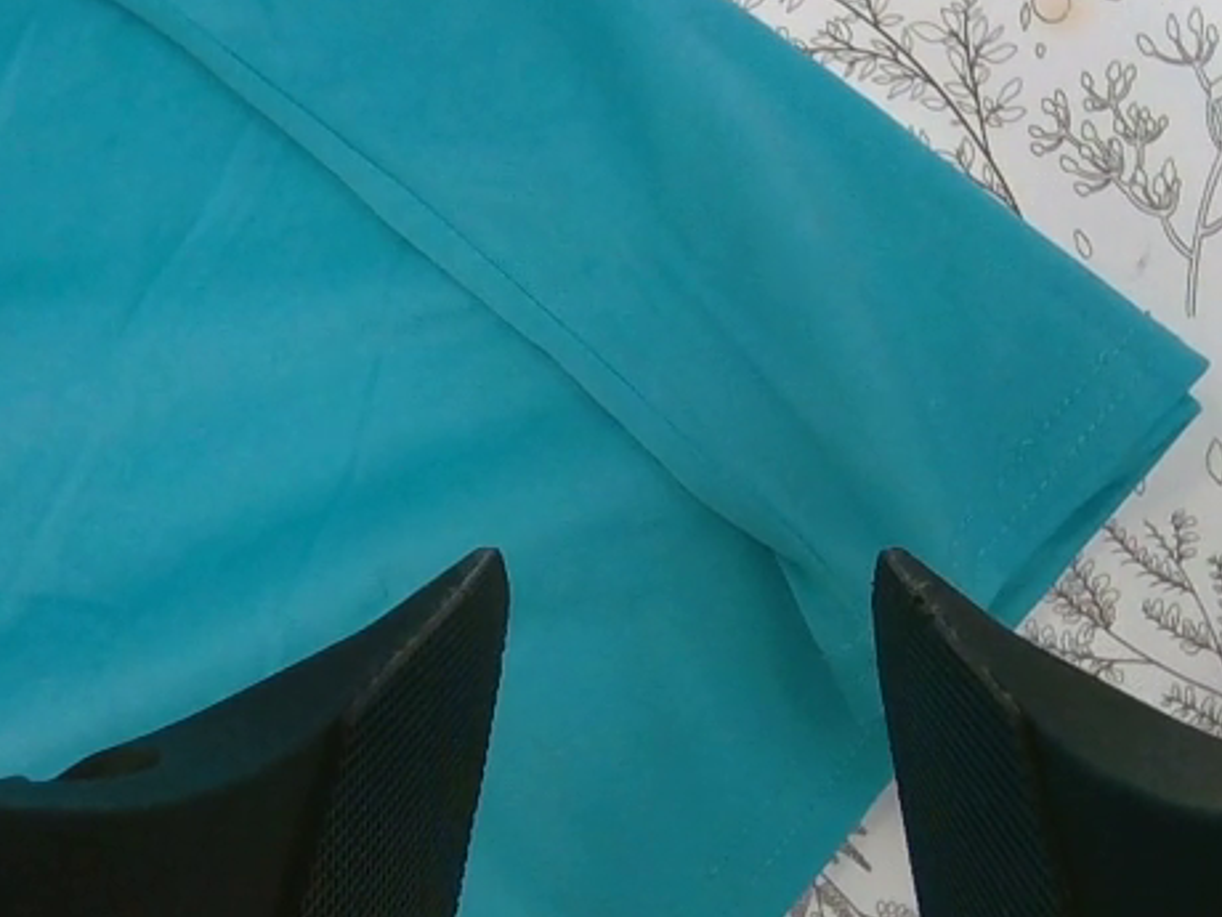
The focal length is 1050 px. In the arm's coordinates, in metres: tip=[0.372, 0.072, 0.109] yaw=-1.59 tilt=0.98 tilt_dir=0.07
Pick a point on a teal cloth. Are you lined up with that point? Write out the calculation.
Teal cloth: at (338, 221)
Spot straight below the gripper: (740, 565)
Error right in the picture ≈ -0.101 m
Error up in the picture ≈ 0.084 m
Picture right, in the arm's axes = (cos(yaw), sin(yaw)) = (cos(-1.59), sin(-1.59)) = (-0.019, -1.000)
Picture up, in the arm's axes = (-sin(yaw), cos(yaw)) = (1.000, -0.019)
Move = error right × picture right + error up × picture up = -0.101 × (-0.019, -1.000) + 0.084 × (1.000, -0.019) = (0.086, 0.099) m
New position = tip + move = (0.372, 0.072) + (0.086, 0.099) = (0.458, 0.171) m
Distance to move = √(0.086² + 0.099²) = 0.131 m
Lined up (within 0.02 m)? 0.131 ≥ 0.02, so no
